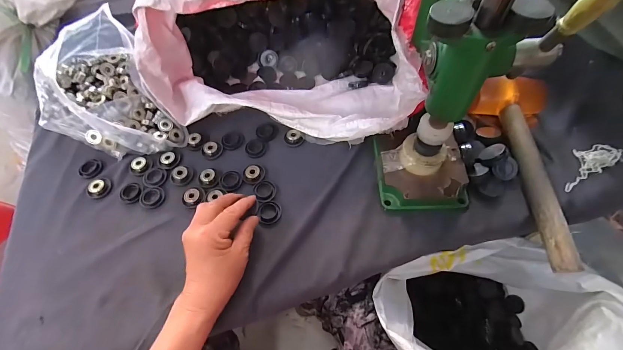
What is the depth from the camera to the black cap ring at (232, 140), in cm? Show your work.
Opposite edges: (221, 140), (244, 140)
True size across the view: about 3.7 cm
Size in pixels = 244 - 221 = 23 px
Focal length: about 300 px
Distance from the camera = focal length * true size / size in pixels = 300 * 3.7 / 23 = 48.3 cm
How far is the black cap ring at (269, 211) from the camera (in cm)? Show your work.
Opposite edges: (269, 201), (269, 225)
True size across the view: about 3.3 cm
Size in pixels = 225 - 201 = 24 px
Distance from the camera = focal length * true size / size in pixels = 300 * 3.3 / 24 = 41.2 cm
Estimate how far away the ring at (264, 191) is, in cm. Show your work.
Opposite edges: (253, 190), (276, 190)
True size across the view: about 3.3 cm
Size in pixels = 276 - 253 = 23 px
Distance from the camera = focal length * true size / size in pixels = 300 * 3.3 / 23 = 43.0 cm
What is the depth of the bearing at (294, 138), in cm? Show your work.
Opposite edges: (284, 138), (303, 138)
True size across the view: about 3.1 cm
Size in pixels = 303 - 284 = 19 px
Distance from the camera = focal length * true size / size in pixels = 300 * 3.1 / 19 = 48.9 cm
